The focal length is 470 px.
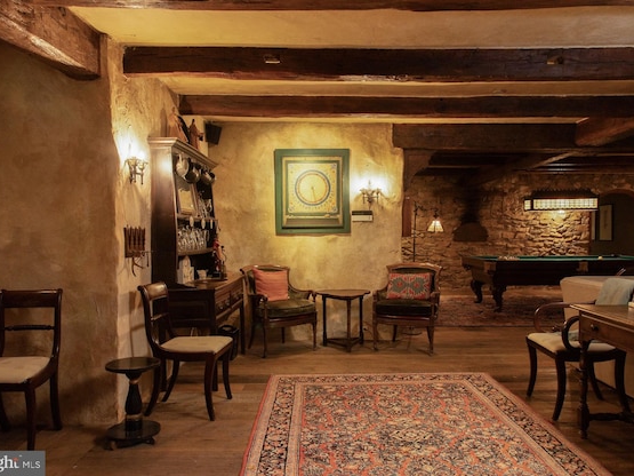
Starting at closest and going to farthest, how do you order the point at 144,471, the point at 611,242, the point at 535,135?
the point at 144,471, the point at 535,135, the point at 611,242

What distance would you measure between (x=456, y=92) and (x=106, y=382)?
4.16 metres

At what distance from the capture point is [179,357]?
3.50m

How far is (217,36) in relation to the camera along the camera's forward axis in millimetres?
3519

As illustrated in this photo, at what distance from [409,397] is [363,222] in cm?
276

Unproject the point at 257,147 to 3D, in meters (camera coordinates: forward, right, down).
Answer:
(6.09, -0.76, -1.17)

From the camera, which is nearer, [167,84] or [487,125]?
[167,84]

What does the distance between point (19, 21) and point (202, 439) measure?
268cm

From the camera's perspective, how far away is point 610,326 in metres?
2.75

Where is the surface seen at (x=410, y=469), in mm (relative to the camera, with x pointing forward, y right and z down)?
(2618, 527, 1300)

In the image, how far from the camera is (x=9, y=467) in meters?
2.76

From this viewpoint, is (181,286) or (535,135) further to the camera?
(535,135)

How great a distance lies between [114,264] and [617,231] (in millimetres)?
12228

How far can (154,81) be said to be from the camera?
14.3 feet

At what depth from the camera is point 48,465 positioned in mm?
2840

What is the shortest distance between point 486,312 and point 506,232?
11.2 feet

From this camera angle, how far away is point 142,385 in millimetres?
3921

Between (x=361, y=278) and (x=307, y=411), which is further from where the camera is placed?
(x=361, y=278)

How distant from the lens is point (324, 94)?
16.5 ft

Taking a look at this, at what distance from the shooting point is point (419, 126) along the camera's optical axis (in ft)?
19.9

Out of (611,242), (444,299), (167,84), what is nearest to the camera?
(167,84)

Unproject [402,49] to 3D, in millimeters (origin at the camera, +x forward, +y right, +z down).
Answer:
(3666, 675, -1478)

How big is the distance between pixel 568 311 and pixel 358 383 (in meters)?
2.16
